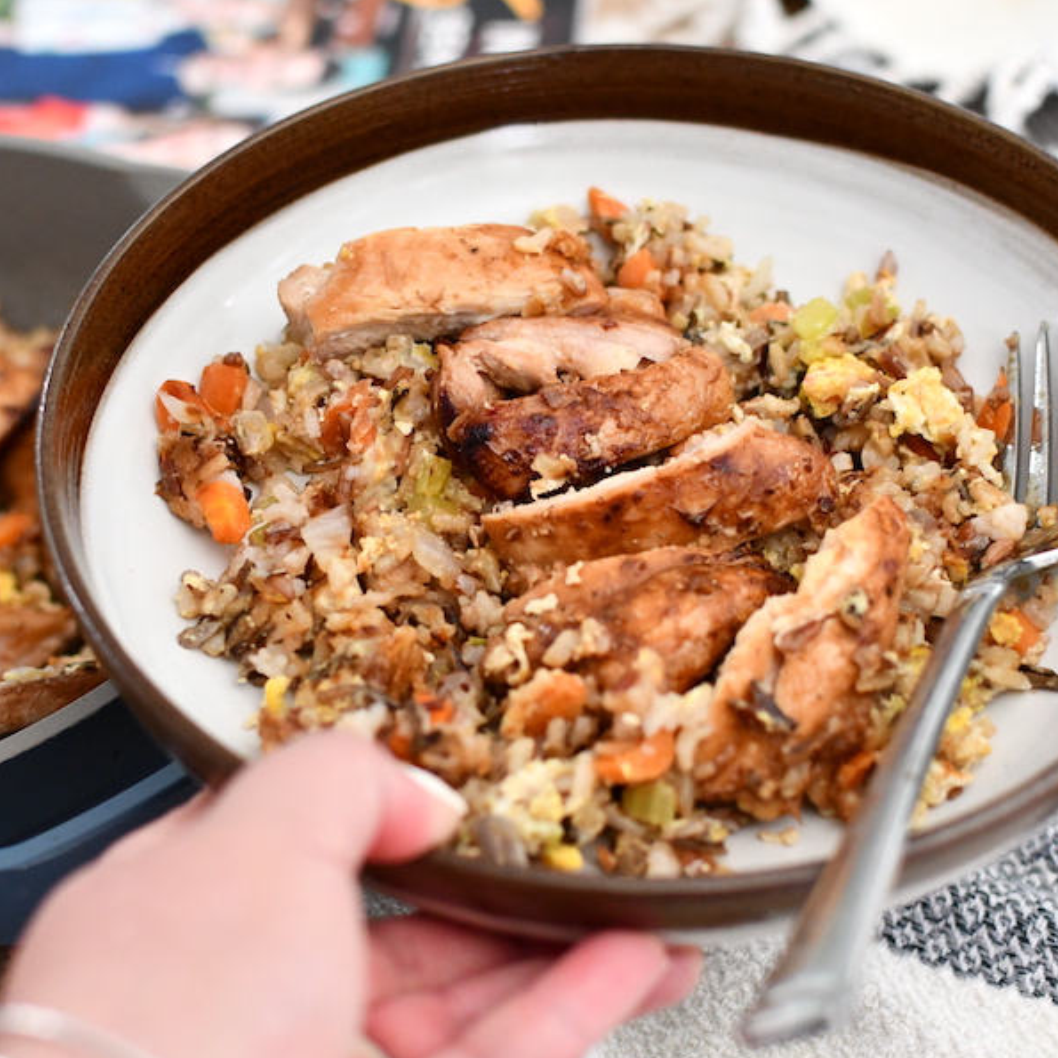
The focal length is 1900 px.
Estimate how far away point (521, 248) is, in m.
0.433
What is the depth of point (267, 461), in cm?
41.9
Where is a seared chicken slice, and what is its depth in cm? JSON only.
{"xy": [676, 502], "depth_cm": 38.5}
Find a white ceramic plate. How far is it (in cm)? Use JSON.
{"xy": [811, 255], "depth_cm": 45.0}
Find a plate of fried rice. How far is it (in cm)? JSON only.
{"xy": [633, 466], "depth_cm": 40.4}
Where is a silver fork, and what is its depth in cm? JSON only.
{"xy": [921, 724], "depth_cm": 34.2}
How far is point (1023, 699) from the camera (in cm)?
37.5
